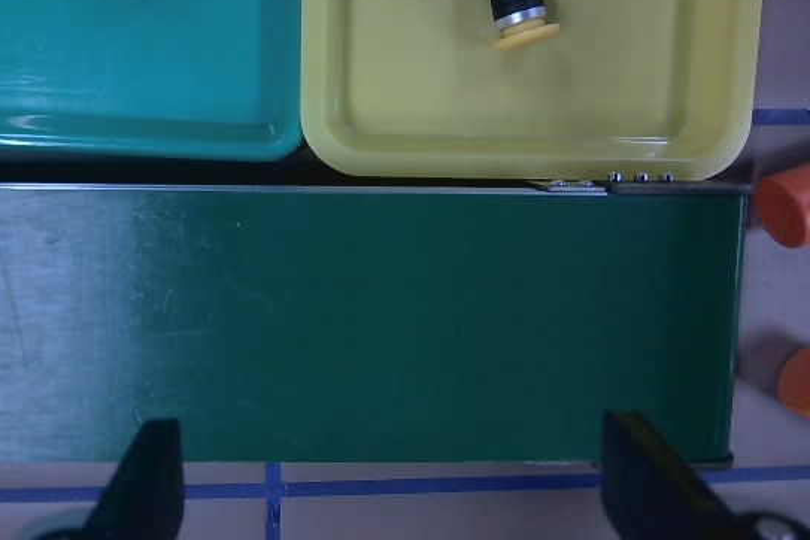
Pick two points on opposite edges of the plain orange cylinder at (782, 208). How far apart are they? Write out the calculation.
Real span ≈ 4.4 cm
Endpoints: (782, 173), (782, 243)
Span in the image = 243 − 173 = 70 px
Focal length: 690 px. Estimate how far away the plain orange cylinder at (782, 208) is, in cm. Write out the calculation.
Distance from the camera = focal length × real span / span in the image = 690 × 4.4 / 70 = 43.4 cm
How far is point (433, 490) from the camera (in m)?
0.455
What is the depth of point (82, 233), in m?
0.359
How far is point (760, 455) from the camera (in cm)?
46.0
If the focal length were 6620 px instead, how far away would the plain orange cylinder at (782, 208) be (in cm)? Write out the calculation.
Distance from the camera = focal length × real span / span in the image = 6620 × 4.4 / 70 = 416.1 cm
